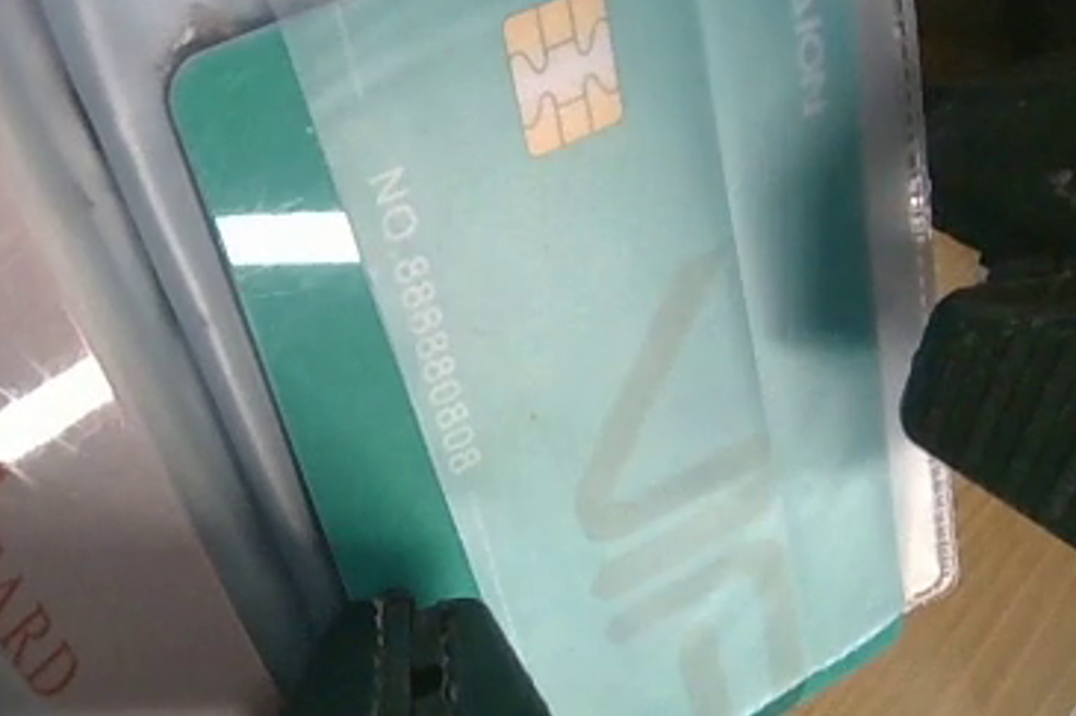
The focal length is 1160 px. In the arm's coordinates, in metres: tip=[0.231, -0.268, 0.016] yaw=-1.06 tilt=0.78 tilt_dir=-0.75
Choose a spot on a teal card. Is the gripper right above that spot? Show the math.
Teal card: at (532, 187)
Where the gripper would land: (394, 659)
Gap right in the image ≈ 0.006 m
Gap up in the image ≈ 0.040 m
Image right, in the arm's axes = (cos(yaw), sin(yaw)) = (cos(-1.06), sin(-1.06)) = (0.489, -0.872)
Image up, in the arm's axes = (-sin(yaw), cos(yaw)) = (0.872, 0.489)
Move = gap right × image right + gap up × image up = 0.006 × (0.489, -0.872) + 0.040 × (0.872, 0.489) = (0.038, 0.014) m
New position = tip + move = (0.231, -0.268) + (0.038, 0.014) = (0.269, -0.254) m
Distance to move = √(0.038² + 0.014²) = 0.040 m
Lined up (within 0.02 m)? 0.040 ≥ 0.02, so no
